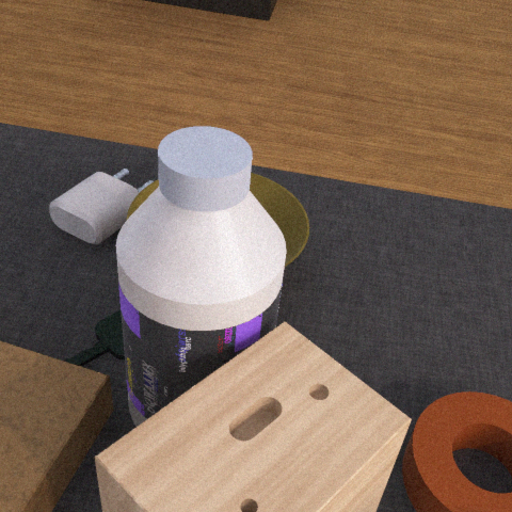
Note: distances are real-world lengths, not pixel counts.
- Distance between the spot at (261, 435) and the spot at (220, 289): 48 millimetres
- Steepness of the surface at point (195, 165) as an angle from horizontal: 0°
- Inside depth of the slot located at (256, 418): 8 millimetres
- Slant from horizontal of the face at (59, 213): 89°
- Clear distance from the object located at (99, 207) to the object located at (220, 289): 78 millimetres
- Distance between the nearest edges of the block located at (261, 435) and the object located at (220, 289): 4 millimetres
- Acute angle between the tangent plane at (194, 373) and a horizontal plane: 90°
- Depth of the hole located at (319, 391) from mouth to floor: 4 millimetres
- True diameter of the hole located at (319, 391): 7 millimetres
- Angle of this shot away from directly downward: 48°
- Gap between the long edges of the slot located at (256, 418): 9 millimetres
